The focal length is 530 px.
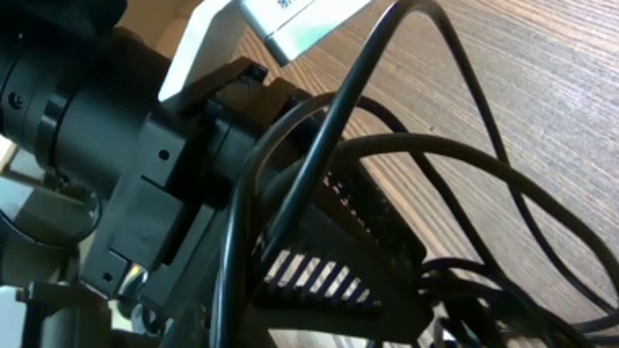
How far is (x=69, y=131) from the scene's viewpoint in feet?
0.531

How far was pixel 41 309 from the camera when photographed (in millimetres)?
353

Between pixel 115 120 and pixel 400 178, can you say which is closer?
pixel 115 120

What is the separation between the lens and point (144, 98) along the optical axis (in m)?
0.164

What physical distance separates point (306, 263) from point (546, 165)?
20.5 cm

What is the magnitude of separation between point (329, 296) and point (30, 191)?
2284 mm

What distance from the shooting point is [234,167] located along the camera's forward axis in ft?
0.493

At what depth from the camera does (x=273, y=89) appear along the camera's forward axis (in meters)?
0.186

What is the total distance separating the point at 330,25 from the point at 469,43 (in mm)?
272

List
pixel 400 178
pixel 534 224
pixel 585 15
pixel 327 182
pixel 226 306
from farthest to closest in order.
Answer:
pixel 400 178, pixel 585 15, pixel 534 224, pixel 327 182, pixel 226 306

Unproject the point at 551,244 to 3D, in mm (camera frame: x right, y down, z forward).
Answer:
(124, 36, 305)

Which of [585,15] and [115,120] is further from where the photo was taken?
[585,15]

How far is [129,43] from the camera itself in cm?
17.5

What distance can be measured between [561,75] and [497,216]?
0.298ft

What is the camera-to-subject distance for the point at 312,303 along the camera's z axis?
6.78 inches

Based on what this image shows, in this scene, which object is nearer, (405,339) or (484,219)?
(405,339)

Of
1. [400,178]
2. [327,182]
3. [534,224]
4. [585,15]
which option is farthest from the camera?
[400,178]

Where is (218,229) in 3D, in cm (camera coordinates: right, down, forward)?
(-2.7, 1.6, 15.4)

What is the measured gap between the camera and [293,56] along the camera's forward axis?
0.475 feet

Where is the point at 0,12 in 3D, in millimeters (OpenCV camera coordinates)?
(-104, -54, 161)

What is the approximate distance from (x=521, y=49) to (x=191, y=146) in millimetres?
282

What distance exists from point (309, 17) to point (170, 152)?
2.04 inches

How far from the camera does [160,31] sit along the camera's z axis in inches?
32.72
